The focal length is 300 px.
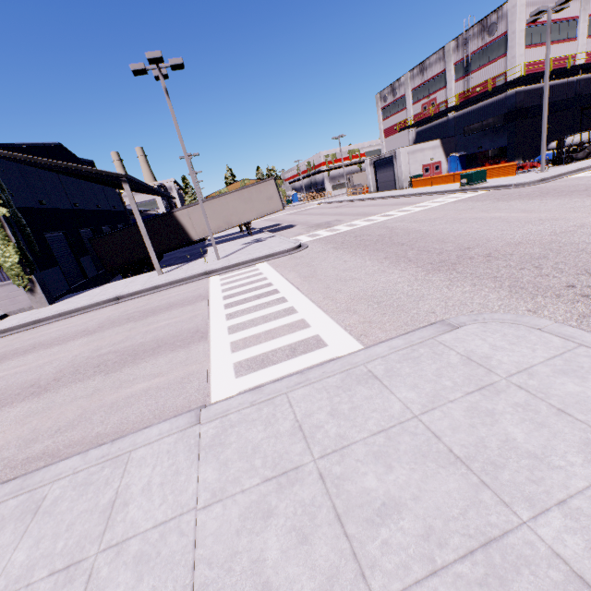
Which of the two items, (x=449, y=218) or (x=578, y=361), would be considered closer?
(x=578, y=361)

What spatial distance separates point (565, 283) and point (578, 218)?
6251mm

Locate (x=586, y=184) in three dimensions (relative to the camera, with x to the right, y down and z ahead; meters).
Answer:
(15.15, -5.79, 15.37)

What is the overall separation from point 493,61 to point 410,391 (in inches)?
1647

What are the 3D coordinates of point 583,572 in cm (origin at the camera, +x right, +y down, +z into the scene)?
(184, 178, 189)

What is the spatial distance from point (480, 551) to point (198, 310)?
9.09 m

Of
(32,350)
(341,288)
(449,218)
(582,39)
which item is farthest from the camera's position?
(582,39)

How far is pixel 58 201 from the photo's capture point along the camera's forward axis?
2039 centimetres

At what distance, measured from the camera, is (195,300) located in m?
11.1

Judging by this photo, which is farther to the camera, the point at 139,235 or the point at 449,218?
the point at 139,235

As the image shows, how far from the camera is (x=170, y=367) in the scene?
646 centimetres

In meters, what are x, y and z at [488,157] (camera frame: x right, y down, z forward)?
(22.55, -16.09, 34.44)

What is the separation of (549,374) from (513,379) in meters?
0.39

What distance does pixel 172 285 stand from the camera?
1434 centimetres

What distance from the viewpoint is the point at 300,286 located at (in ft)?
32.3

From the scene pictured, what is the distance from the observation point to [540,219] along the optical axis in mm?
11008

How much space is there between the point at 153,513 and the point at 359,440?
7.28 ft

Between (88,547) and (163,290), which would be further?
(163,290)

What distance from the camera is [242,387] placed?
5141 mm

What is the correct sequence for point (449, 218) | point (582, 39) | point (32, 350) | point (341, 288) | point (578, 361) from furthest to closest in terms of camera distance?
1. point (582, 39)
2. point (449, 218)
3. point (32, 350)
4. point (341, 288)
5. point (578, 361)

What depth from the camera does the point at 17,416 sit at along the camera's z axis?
595cm

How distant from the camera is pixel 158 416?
4.89m

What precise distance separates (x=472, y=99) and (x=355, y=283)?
3400 cm
